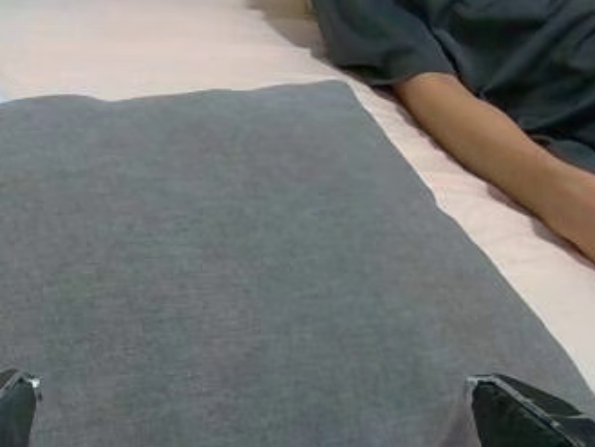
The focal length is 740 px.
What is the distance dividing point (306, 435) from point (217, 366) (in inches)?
1.62

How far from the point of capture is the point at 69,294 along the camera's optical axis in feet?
0.782

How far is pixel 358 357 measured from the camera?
280mm

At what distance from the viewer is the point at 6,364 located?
21.2 cm

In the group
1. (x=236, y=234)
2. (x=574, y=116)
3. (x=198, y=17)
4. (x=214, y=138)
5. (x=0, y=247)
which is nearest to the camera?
(x=0, y=247)

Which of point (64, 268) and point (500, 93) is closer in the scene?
point (64, 268)

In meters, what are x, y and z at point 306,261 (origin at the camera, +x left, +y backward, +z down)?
(-0.003, -0.295, 0.015)

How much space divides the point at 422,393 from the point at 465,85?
598 mm

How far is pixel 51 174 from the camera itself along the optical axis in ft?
0.927

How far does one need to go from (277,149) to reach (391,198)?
0.192ft

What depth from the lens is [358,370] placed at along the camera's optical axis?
278 mm

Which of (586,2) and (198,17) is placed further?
(198,17)

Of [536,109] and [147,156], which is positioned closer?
[147,156]

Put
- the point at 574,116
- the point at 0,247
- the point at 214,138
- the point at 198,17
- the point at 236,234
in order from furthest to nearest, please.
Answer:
the point at 198,17 > the point at 574,116 > the point at 214,138 > the point at 236,234 > the point at 0,247

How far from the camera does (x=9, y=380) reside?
9.6cm

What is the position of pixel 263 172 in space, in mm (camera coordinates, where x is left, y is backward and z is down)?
(15, -325, -21)

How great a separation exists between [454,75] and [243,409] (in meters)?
0.647

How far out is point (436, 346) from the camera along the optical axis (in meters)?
0.304

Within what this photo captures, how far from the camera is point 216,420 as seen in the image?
0.238m

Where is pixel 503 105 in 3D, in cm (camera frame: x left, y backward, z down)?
(-21.7, -83.5, -12.3)

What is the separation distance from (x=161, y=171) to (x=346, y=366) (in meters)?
0.109

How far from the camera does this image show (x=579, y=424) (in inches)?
3.57

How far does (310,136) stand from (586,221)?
33.5cm
